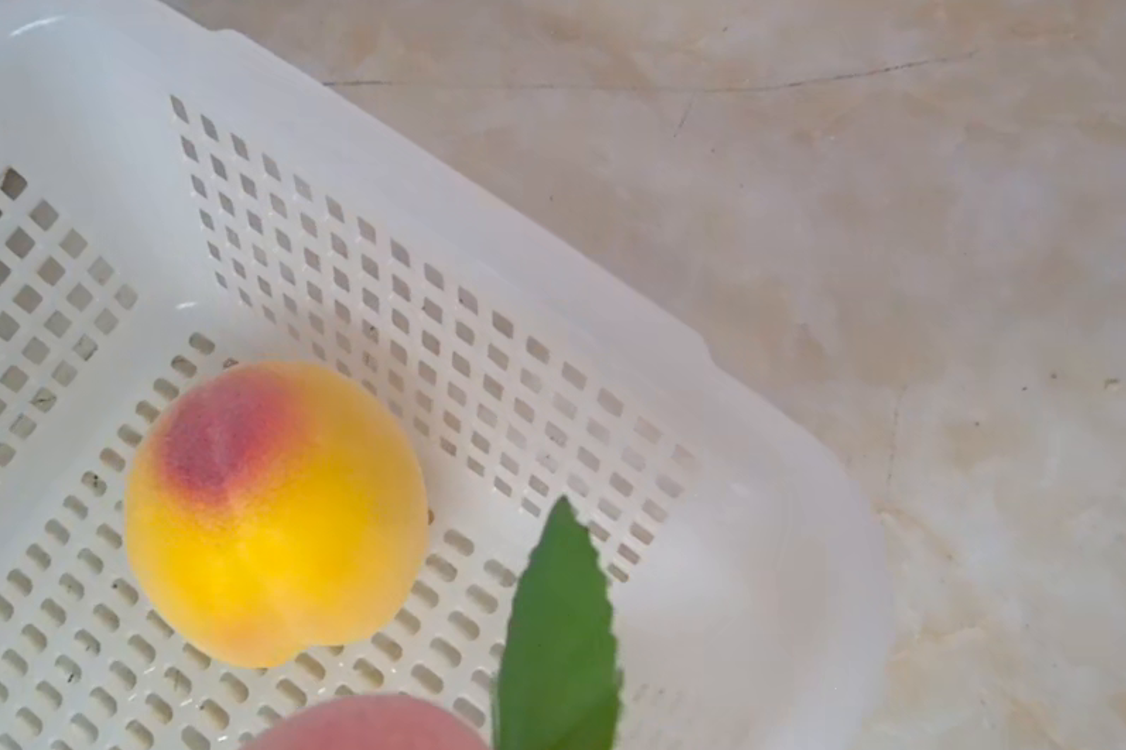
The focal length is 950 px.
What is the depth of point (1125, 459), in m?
0.29
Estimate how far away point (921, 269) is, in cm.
31.3
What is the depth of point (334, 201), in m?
0.24
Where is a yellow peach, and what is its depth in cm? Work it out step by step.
Pixel: (274, 475)
Edges: (129, 554), (418, 466)
Span in pixels = √((418 − 129)² + (554 − 466)²) = 302 px
Real span ≈ 7.8 cm
Distance from the camera = focal length × real span ÷ span in pixels = 950 × 7.8 ÷ 302 = 24.5 cm
